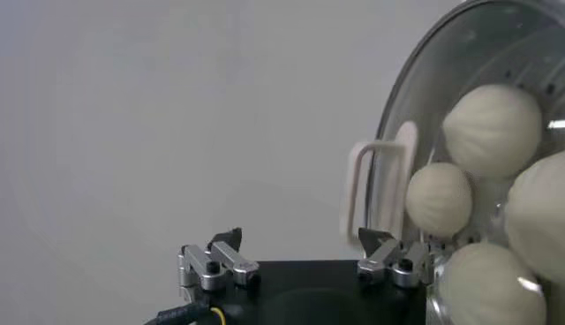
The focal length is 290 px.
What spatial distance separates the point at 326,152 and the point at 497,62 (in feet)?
1.128

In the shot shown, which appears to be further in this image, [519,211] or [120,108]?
[120,108]

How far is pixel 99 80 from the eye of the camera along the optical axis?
1.817ft

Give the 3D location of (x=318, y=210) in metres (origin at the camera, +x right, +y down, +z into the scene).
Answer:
(0.066, 0.090, 0.580)

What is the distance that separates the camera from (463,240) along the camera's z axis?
0.286 meters

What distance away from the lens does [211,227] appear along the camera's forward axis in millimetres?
582

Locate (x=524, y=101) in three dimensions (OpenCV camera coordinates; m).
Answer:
(0.187, -0.050, 0.224)

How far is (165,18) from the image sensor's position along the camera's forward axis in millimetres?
548

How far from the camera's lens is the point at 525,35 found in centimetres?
22.3

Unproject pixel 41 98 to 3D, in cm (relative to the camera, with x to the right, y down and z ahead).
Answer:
(-46.8, -12.8, 55.2)

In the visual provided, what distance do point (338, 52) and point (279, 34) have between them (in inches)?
4.67

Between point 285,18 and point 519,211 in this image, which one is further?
point 285,18

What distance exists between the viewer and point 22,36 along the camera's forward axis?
540mm

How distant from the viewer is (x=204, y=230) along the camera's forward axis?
1.912 feet

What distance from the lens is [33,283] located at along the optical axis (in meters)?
0.584

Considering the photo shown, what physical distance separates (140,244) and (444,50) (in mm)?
604

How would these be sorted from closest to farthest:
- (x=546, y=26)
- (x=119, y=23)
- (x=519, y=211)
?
(x=519, y=211) < (x=546, y=26) < (x=119, y=23)

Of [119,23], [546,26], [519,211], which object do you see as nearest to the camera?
[519,211]

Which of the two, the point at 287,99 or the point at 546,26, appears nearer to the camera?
the point at 546,26

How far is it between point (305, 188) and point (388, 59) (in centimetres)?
29.8

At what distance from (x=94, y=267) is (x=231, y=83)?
463 millimetres

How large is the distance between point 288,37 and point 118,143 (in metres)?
0.388

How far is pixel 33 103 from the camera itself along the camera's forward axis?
552 millimetres
